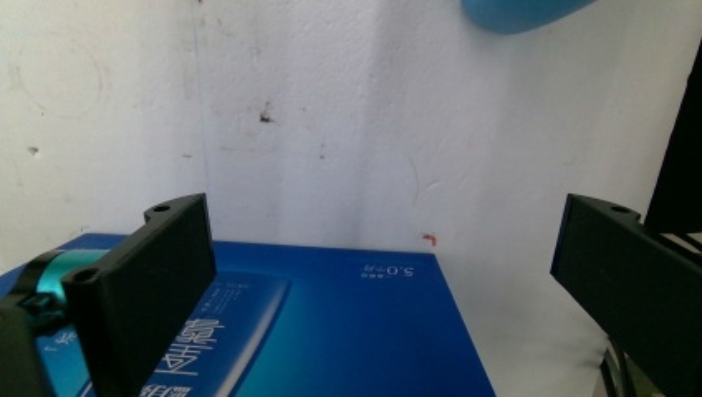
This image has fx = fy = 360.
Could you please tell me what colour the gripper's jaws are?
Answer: The gripper's jaws are black.
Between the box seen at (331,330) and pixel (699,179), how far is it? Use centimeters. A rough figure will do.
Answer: about 26 centimeters
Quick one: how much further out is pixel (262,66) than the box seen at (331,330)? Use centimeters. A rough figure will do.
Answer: about 5 centimeters
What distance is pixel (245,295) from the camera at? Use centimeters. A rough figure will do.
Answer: about 19 centimeters
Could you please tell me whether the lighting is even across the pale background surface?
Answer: No, the pale surface has soft shadows and is brighter in some areas than others.
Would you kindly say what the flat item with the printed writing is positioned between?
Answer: The two gripper jaws
